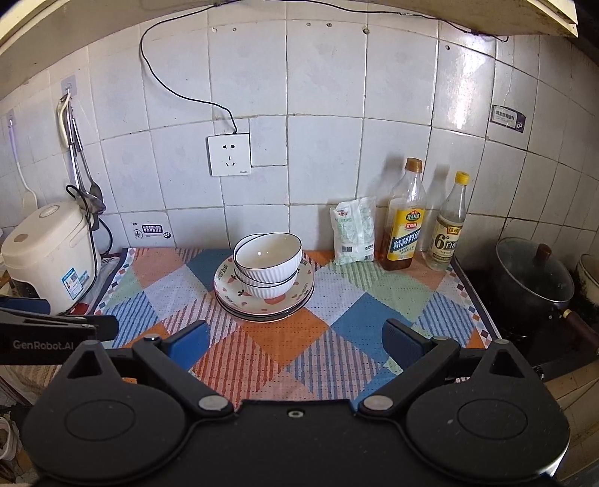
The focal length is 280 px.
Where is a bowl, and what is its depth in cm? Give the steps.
Position in the image: (277, 251)
Edge pixels: (234, 261), (302, 255)
Apparent size = √((302 - 234)² + (261 - 255)²) = 68 px
True size ≈ 12.0 cm
Distance = focal length · true size / apparent size = 280 · 12.0 / 68 = 49.4 cm
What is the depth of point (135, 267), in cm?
60.2
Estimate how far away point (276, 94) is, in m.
0.451
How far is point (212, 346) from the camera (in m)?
0.447
